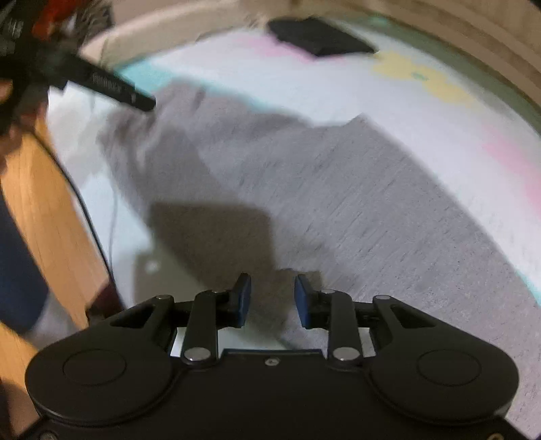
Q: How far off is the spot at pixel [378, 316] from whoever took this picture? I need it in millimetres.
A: ~86 mm.
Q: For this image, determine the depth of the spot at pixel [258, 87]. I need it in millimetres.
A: ~420 mm.
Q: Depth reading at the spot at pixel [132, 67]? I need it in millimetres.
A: ~498 mm.
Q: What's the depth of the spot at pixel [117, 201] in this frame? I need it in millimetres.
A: ~264 mm.
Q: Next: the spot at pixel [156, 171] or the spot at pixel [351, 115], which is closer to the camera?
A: The spot at pixel [156, 171].
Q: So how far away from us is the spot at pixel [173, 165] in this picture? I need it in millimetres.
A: ~277 mm.
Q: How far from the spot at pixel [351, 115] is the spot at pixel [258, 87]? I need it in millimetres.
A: ~181 mm.
